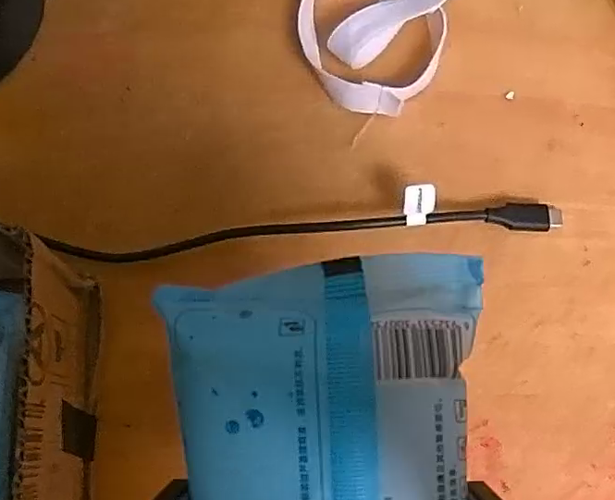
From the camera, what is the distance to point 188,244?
27.2cm

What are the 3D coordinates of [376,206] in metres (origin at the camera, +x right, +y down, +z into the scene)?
(0.028, -0.018, 0.279)

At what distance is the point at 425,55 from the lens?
294mm

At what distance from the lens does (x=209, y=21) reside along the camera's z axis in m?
0.305

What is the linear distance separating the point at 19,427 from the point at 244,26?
0.664ft

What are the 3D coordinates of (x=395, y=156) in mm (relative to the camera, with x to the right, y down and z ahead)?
(36, -39, 284)

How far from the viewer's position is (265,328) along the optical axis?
0.426 feet

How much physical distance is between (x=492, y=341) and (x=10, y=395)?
7.56 inches

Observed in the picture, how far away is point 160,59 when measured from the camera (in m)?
0.301

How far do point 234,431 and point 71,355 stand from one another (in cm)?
13.1

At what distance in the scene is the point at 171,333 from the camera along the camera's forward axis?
13.3 centimetres

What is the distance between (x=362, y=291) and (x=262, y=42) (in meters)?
0.199

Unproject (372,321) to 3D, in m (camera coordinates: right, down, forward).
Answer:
(0.012, 0.013, 0.129)

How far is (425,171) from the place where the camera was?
282mm

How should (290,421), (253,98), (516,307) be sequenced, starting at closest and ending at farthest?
(290,421) < (516,307) < (253,98)

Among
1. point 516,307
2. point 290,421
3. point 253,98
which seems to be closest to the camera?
point 290,421

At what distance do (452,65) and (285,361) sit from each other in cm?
20.8

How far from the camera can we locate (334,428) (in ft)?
0.406

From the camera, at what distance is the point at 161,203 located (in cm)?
28.2

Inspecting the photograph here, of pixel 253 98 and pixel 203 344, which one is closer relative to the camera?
pixel 203 344

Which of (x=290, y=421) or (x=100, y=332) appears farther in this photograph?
(x=100, y=332)

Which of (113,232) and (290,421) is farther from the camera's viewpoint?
(113,232)

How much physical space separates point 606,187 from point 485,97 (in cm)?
6.6
